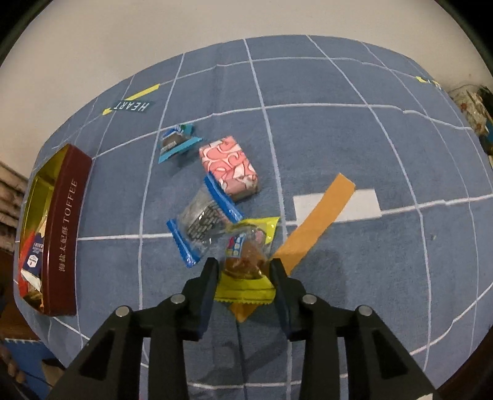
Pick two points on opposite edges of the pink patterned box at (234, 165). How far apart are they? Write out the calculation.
Physical size ≈ 2.7 cm
Edges: (215, 177), (246, 158)
Size in the image = sqrt((246 - 215)^2 + (177 - 158)^2) = 36 px
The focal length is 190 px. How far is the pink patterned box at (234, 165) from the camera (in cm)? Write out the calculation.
Distance = focal length * physical size / size in the image = 190 * 2.7 / 36 = 14.2 cm
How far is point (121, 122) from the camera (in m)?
0.230
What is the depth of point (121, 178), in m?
0.185
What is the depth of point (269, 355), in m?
0.107
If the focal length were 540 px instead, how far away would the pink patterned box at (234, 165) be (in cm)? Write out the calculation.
Distance = focal length * physical size / size in the image = 540 * 2.7 / 36 = 40.5 cm
